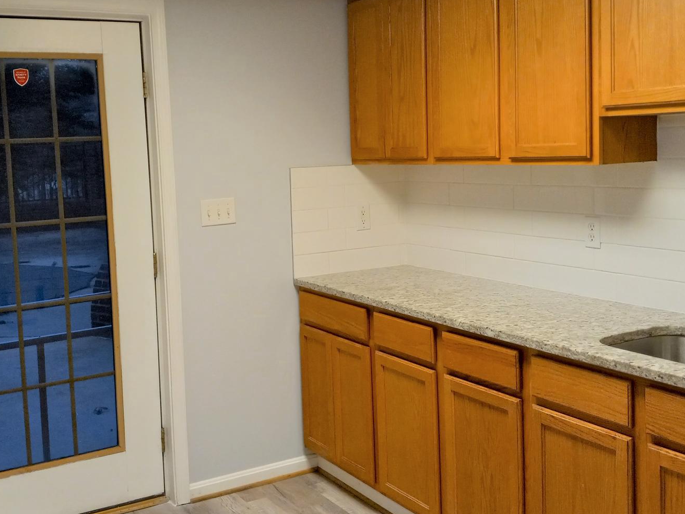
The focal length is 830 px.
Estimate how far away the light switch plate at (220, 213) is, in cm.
359.4
